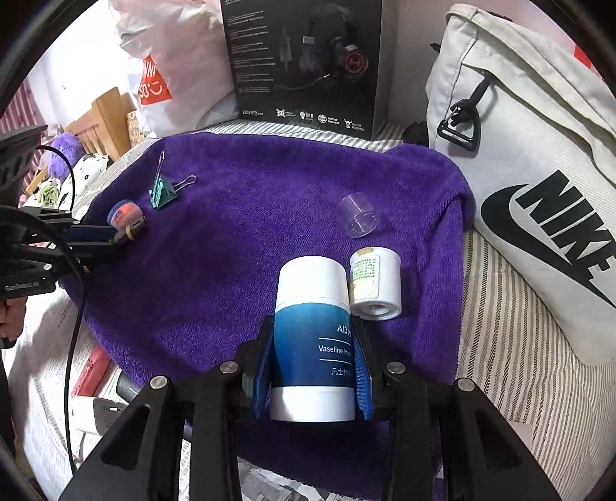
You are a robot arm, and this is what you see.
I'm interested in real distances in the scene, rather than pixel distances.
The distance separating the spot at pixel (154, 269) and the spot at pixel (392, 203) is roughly 19.2 cm.
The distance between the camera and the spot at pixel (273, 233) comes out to 16.8 cm.
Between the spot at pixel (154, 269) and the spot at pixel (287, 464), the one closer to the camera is the spot at pixel (287, 464).
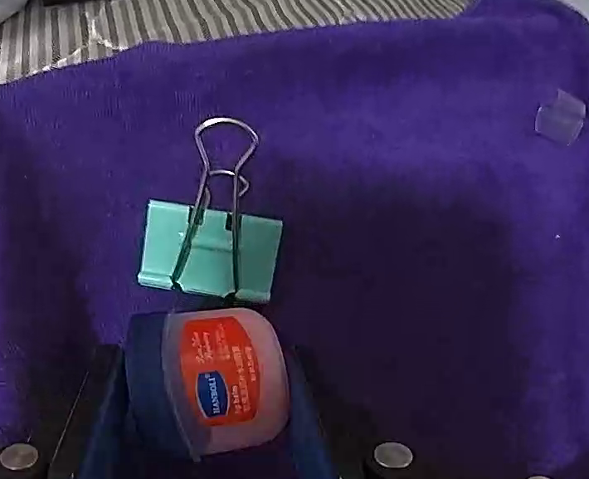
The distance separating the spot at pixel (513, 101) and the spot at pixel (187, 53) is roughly 17.6 cm.
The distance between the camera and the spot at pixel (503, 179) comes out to 21.7 cm.
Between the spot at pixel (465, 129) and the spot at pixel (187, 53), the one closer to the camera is the spot at pixel (187, 53).
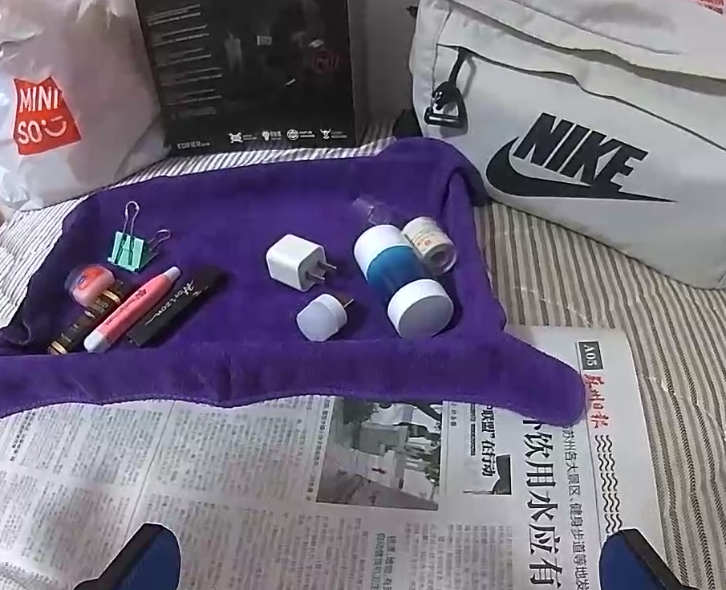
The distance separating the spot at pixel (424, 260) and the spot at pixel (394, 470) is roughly 14.0 cm.
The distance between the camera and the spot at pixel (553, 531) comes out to 20.1 cm.
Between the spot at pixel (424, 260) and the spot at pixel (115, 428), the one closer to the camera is the spot at pixel (115, 428).
